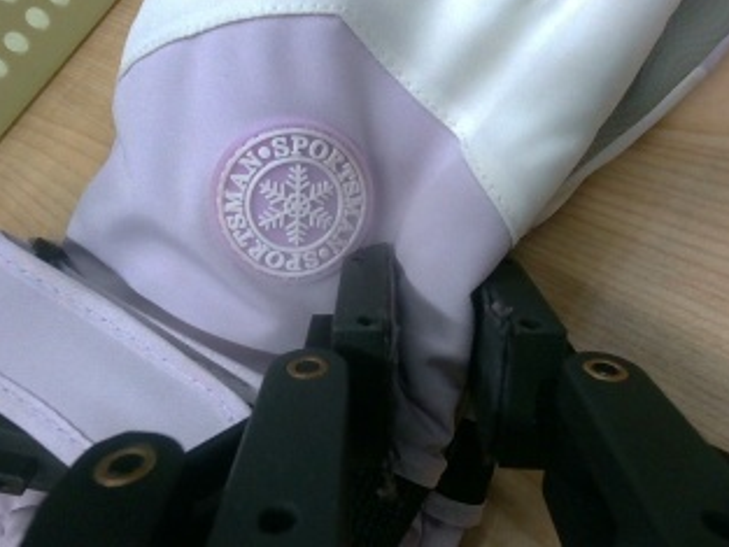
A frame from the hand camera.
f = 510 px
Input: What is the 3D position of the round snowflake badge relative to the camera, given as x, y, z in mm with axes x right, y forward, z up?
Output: (-16, 91, 11)
